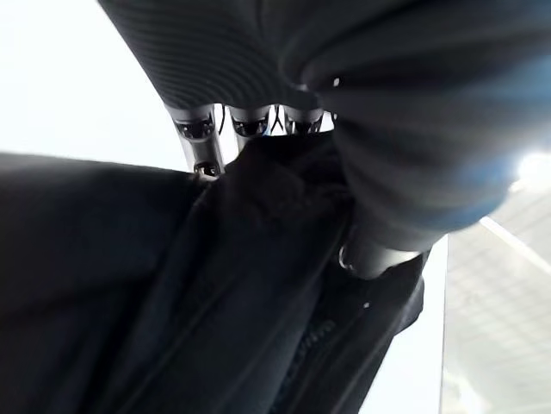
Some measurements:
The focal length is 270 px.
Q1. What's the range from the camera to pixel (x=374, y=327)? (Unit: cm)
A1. 8.2 centimetres

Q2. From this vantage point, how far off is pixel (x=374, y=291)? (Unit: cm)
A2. 8.5 centimetres

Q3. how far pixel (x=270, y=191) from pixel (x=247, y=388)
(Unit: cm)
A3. 5.6 centimetres

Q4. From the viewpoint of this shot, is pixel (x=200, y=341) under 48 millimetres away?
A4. No

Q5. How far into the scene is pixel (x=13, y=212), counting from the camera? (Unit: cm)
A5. 6.7 centimetres

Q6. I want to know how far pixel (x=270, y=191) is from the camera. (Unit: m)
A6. 0.088 metres

